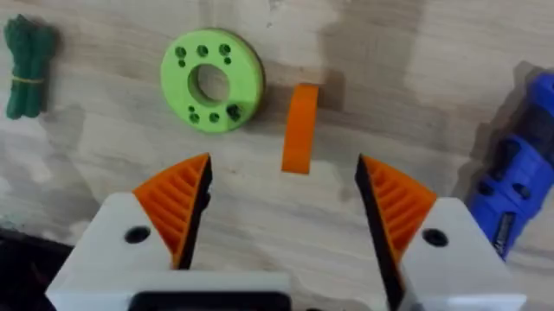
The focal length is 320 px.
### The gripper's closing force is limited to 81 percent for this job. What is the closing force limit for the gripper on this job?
The closing force limit is 81 percent.

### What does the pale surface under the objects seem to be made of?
It seems to be made of wood or a wood-look material.

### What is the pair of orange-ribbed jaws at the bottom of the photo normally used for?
Gripping and picking up objects

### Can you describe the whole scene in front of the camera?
Several objects are spread out on a pale, grained surface: a lime-green ring with small holes, a narrow orange piece, a dark green bundle and a blue object with dark parts. Two jaws with orange ribs reach in from the bottom of the view, and nothing is held between them.

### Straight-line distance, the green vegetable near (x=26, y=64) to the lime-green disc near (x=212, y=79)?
166 millimeters

